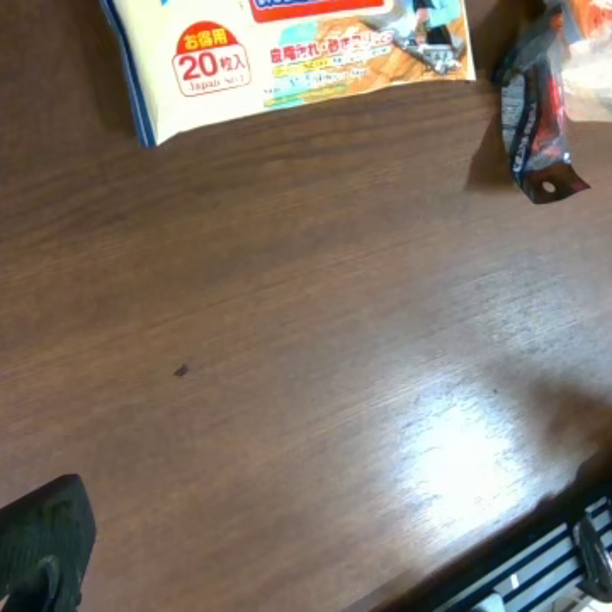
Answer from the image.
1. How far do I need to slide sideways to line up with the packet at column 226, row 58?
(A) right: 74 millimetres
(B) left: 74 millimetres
B
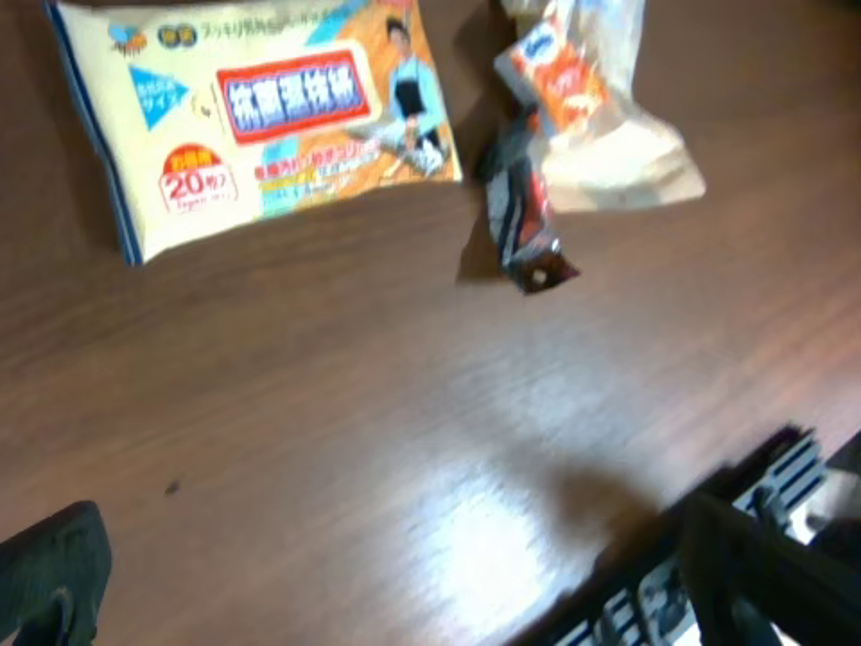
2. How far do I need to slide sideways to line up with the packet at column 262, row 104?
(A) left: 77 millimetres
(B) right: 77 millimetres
A
